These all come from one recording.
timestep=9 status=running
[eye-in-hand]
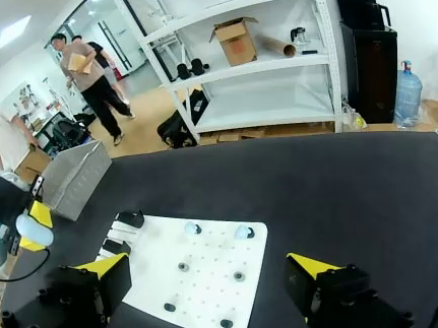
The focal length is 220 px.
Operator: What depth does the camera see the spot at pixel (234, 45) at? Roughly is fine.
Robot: 1.2 meters
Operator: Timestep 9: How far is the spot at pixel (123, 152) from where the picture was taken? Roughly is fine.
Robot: 2.3 meters
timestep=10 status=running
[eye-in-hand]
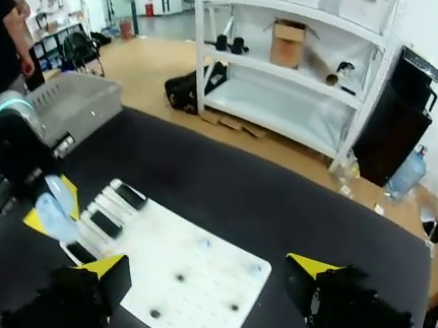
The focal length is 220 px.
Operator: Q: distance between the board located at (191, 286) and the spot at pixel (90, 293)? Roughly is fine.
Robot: 0.2 meters
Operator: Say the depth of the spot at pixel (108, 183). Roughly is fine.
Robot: 0.4 meters
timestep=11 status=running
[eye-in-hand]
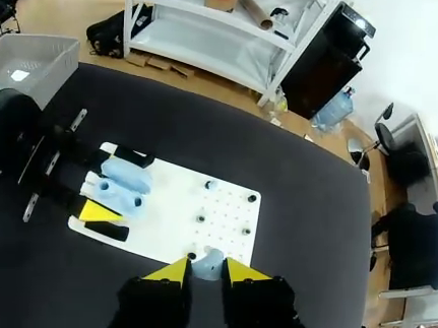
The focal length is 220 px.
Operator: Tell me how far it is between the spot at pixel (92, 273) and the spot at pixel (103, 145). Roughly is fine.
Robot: 0.2 meters
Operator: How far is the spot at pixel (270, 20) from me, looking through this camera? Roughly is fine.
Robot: 1.1 meters
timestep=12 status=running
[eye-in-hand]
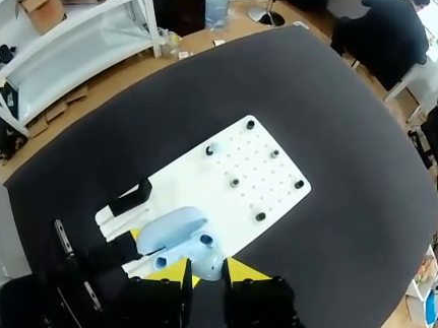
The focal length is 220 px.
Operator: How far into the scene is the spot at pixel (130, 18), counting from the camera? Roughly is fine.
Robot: 1.3 meters
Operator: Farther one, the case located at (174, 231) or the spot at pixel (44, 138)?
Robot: The spot at pixel (44, 138)
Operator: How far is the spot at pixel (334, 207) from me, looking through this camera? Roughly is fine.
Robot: 0.3 meters
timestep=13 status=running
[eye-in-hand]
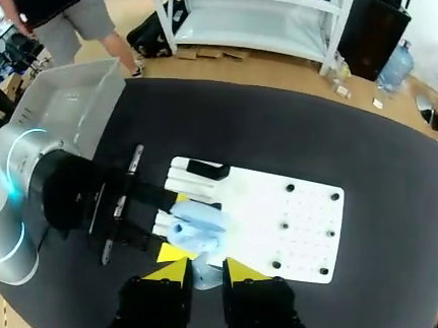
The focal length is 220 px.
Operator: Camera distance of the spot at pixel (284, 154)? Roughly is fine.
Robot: 0.4 meters
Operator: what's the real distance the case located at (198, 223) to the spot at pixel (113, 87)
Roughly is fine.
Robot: 0.4 meters
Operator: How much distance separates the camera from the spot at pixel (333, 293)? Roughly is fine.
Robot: 0.3 meters
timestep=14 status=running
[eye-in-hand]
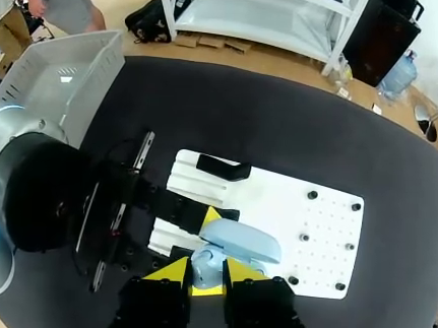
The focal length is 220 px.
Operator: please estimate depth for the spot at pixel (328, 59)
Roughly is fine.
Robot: 1.2 meters
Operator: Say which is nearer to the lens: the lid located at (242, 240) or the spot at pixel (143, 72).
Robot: The lid located at (242, 240)
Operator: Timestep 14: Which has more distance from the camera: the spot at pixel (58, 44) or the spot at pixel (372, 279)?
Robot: The spot at pixel (58, 44)
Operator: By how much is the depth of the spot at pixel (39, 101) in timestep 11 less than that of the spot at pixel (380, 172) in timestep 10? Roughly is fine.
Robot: 1.0 meters
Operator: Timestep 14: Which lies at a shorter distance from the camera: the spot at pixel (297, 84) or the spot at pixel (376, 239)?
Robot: The spot at pixel (376, 239)
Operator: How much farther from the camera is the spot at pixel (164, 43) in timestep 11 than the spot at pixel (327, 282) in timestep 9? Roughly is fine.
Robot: 1.3 meters
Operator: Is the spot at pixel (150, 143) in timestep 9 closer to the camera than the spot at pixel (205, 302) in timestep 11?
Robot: Nope
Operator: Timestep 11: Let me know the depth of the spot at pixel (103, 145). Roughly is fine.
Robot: 0.3 meters
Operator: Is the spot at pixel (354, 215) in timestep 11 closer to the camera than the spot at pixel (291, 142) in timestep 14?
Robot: Nope
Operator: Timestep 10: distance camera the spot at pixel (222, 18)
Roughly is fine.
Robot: 2.4 meters
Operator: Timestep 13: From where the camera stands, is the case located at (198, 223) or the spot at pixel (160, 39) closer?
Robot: The case located at (198, 223)
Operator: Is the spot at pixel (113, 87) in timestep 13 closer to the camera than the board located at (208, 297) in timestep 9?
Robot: Nope
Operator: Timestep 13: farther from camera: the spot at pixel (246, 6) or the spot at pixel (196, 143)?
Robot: The spot at pixel (246, 6)
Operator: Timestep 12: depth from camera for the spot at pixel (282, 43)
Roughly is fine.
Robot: 0.5 meters
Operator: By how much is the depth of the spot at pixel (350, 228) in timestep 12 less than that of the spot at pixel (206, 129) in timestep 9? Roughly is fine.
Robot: 1.4 meters
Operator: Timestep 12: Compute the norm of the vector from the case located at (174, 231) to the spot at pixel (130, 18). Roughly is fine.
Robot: 1.9 meters
